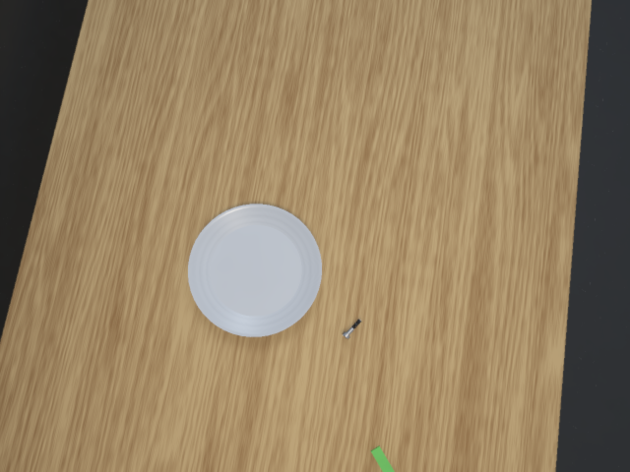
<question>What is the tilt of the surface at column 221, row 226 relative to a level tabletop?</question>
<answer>around 24°</answer>
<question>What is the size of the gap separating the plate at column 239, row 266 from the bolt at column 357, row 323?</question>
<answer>around 0.051 m</answer>
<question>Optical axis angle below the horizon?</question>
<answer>around 80°</answer>
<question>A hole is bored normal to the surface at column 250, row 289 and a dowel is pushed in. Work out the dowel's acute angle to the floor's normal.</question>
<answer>around 0°</answer>
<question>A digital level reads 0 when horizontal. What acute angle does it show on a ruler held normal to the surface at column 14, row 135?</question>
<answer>around 0°</answer>
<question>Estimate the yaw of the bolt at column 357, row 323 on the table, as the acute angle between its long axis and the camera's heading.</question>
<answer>around 43°</answer>
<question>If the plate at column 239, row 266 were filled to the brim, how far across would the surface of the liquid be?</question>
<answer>around 0.167 m</answer>
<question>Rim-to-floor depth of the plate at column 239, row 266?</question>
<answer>around 0.011 m</answer>
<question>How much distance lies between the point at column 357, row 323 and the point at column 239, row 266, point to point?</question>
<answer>around 0.166 m</answer>
